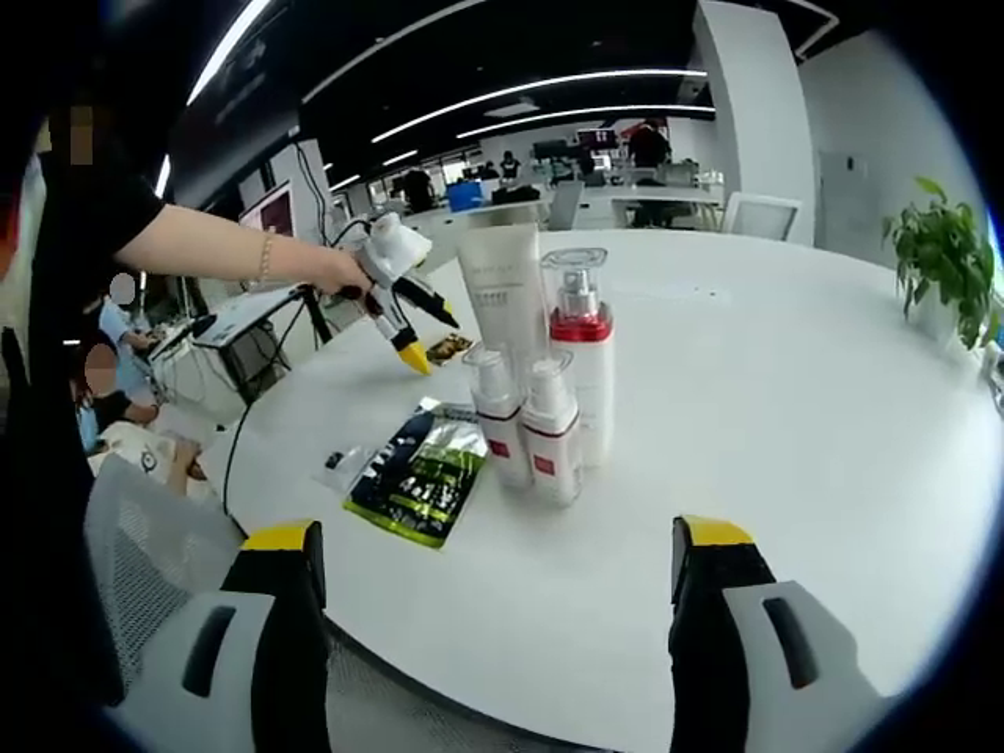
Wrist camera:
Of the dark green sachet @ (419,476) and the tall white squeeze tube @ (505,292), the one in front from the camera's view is the tall white squeeze tube.
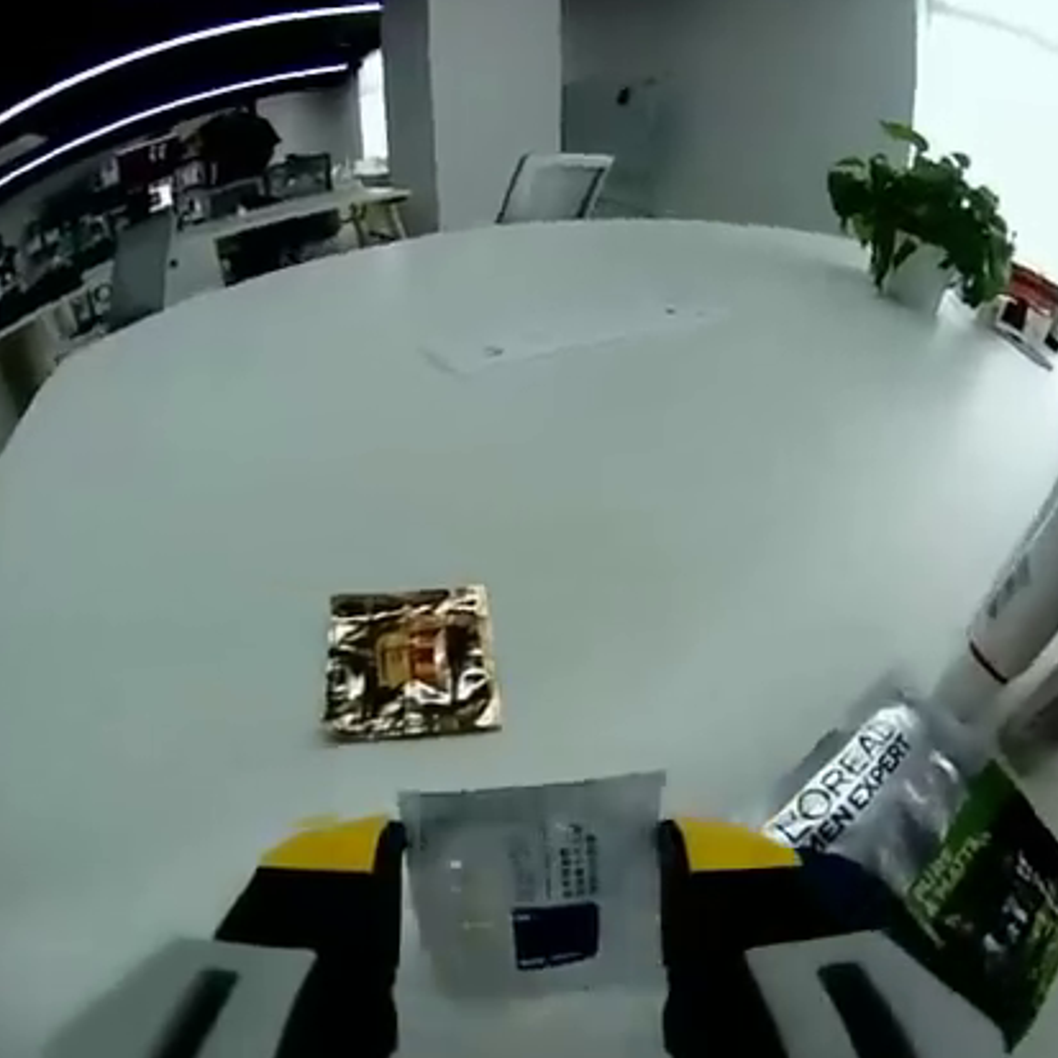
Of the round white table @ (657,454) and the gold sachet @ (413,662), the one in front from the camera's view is the gold sachet.
